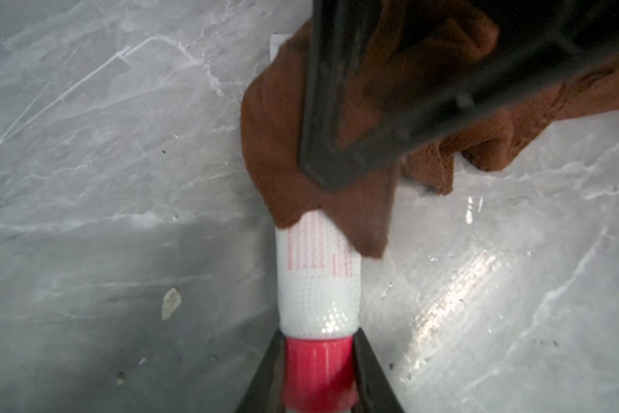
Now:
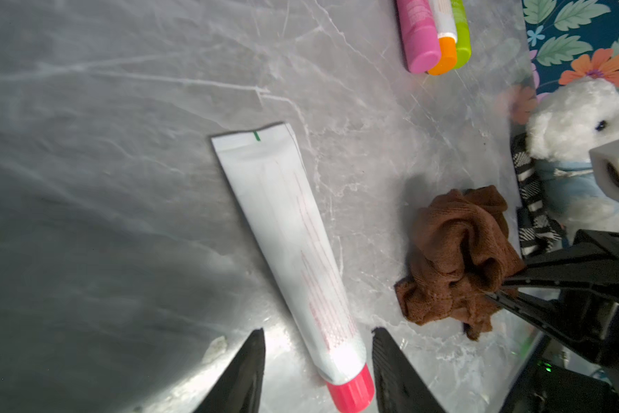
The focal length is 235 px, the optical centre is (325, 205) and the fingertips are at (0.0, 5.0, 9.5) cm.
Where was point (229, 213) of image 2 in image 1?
[136, 174]
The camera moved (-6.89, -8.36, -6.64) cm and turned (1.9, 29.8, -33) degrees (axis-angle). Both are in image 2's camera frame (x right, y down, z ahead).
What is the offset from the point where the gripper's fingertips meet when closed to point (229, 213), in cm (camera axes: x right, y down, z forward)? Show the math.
Same point in image 1: (136, 174)
Lens distortion: small
Without the rotation = (136, 174) rotated by (-1.9, -29.8, 33) degrees = (-117, -86)
Parallax in x = -117 - 229 = -346 px
Pixels from centre = -117 - 325 = -442 px
Depth = (focal length * move right - pixels from centre * move ahead) / parallax = (235 * (-6.89) - (-442) * (-6.64)) / (-346) = (-1619.15 - 2934.88) / (-346) = -4554.03 / (-346) = 13.2 cm
Right of the camera = (x - centre x) * depth / focal length = (229 - 325) * 13.2 / 235 = -5.4 cm
Down from the camera = (y - centre y) * depth / focal length = (213 - 205) * 13.2 / 235 = 0.4 cm
Offset = (right, down, depth) - fingertips = (-5.4, 0.4, 13.2) - (0.0, 5.0, 9.5) = (-5.4, -4.6, 3.7) cm
Would closing now pinch that exact spot? no
